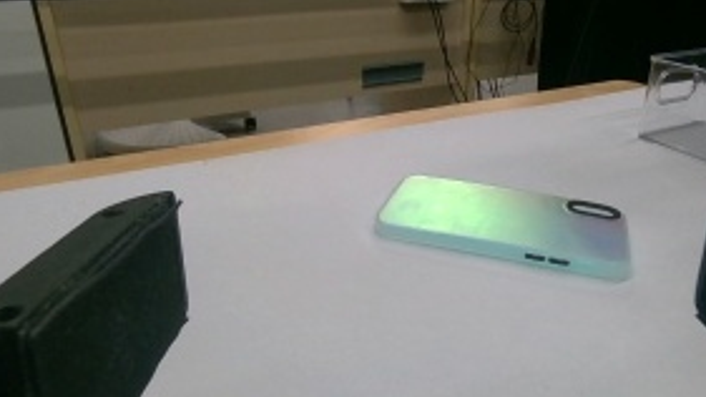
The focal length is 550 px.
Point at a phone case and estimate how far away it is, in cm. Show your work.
Position in the image: (541, 229)
Endpoints: (388, 203), (625, 245)
Size in the image = sqrt((625 - 388)**2 + (245 - 203)**2) = 241 px
Actual size ~ 14.3 cm
Distance = focal length * actual size / size in the image = 550 * 14.3 / 241 = 32.6 cm
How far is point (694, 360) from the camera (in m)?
0.237
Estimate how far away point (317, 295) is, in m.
0.280
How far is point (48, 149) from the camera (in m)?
1.312
